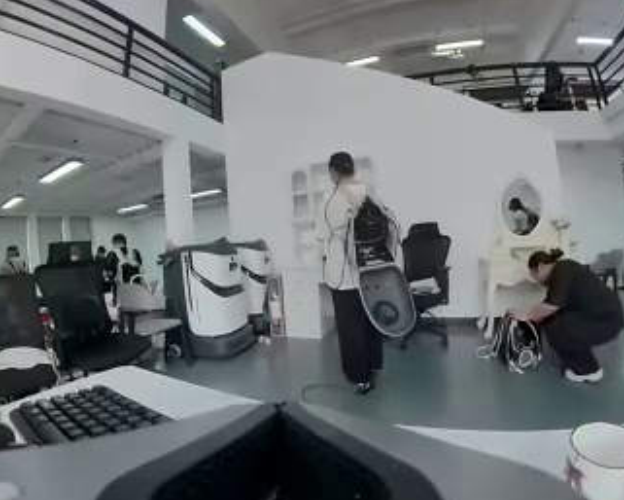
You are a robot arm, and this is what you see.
**Question:** What is the Euclidean distance between the spot at (413, 234) and the spot at (275, 304), in feet?
**Answer:** Roughly 5.3 feet.

**Question:** What depth does the camera see the spot at (413, 234) at, in feet?
**Answer:** Roughly 9.8 feet.

**Question:** How much farther than the spot at (98, 45) is the spot at (154, 63) from the camera, in feet?
**Answer:** Roughly 1.9 feet.

**Question:** What distance is the spot at (418, 78) from the camera at, in feet?
**Answer:** Roughly 13.8 feet.

**Question:** How far does the camera sit from the spot at (195, 370), in feet?
**Answer:** Roughly 7.3 feet.

